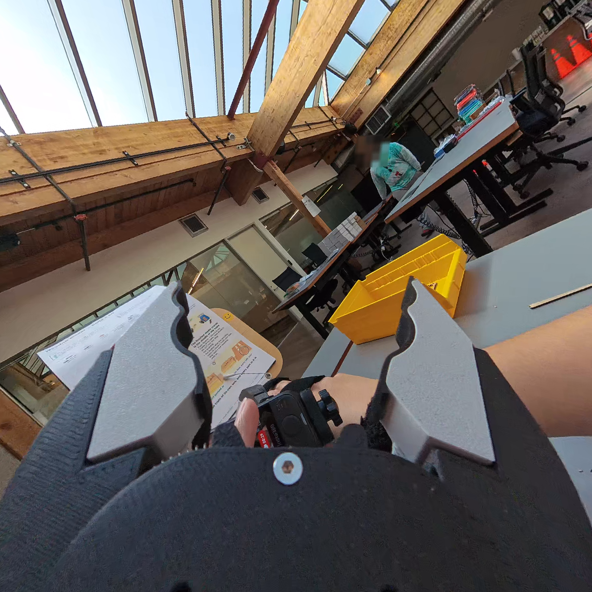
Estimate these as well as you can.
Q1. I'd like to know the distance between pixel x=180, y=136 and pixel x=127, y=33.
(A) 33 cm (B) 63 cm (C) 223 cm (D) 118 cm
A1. (D)

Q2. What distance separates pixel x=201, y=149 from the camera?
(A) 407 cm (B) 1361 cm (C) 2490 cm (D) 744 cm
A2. (A)

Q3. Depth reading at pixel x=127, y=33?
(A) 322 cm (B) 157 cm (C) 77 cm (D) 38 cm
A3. (A)

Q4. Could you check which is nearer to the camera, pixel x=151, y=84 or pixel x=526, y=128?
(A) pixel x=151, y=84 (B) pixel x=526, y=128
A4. (B)

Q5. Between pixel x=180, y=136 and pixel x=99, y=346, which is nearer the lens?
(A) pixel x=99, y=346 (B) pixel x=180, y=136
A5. (A)

